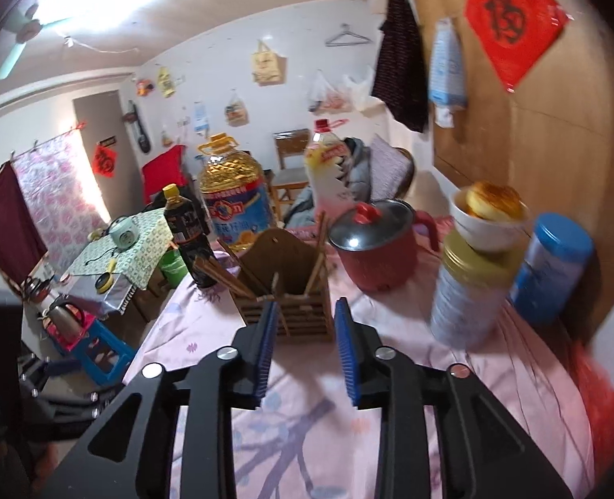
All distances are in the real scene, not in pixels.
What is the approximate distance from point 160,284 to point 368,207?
1966 mm

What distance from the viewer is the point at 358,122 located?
7.174 ft

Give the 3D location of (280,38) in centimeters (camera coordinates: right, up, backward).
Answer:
(-25.7, 201.4, -173.9)

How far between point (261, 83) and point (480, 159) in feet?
7.214

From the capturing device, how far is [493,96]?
0.437 m

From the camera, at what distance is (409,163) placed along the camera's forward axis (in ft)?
2.926

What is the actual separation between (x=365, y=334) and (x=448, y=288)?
27.6 centimetres

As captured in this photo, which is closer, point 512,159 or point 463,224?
point 463,224

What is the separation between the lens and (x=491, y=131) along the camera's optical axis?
513mm

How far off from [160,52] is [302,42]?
5.337ft

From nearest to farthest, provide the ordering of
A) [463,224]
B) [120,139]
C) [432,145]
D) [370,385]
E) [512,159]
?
[370,385]
[463,224]
[512,159]
[432,145]
[120,139]

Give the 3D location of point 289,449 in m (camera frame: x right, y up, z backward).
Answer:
(-0.024, -0.278, -0.262)

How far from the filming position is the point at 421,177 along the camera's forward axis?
4.410ft

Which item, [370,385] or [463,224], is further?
[463,224]

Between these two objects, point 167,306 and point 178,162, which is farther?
point 178,162

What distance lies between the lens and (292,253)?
382 millimetres

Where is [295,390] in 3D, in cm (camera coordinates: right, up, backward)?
(-1.8, -22.1, -34.6)

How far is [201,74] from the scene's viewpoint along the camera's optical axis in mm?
1976

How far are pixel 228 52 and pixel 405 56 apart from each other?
1.963 meters

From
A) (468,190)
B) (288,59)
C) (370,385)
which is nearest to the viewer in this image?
(370,385)

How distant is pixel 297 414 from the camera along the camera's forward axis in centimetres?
31.0

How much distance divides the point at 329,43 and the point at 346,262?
2333 millimetres

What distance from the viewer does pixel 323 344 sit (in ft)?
1.347
